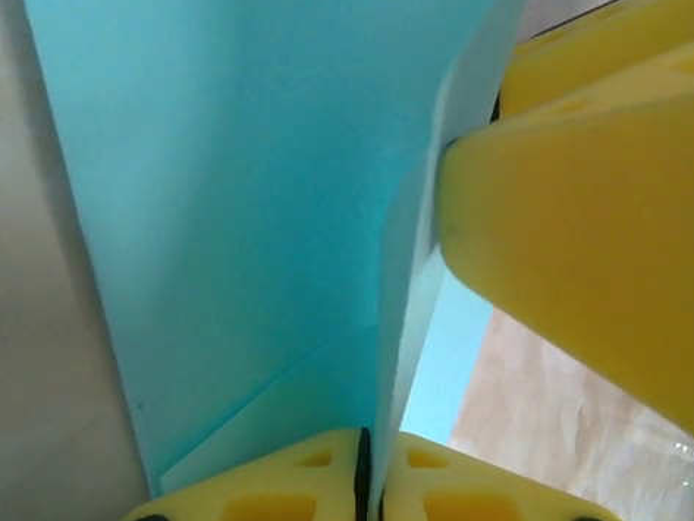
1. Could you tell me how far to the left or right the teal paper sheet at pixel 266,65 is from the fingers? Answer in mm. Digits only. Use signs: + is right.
-15
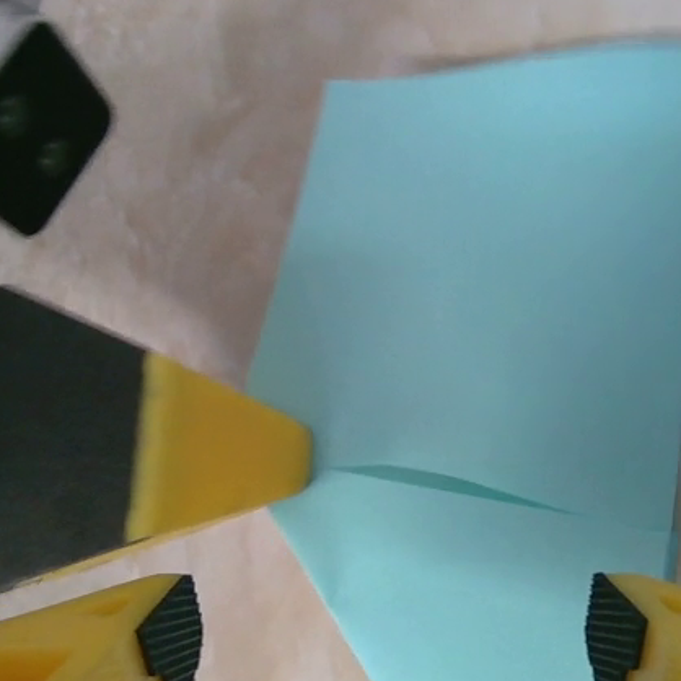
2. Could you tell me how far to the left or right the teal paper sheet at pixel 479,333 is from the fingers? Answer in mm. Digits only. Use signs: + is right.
22
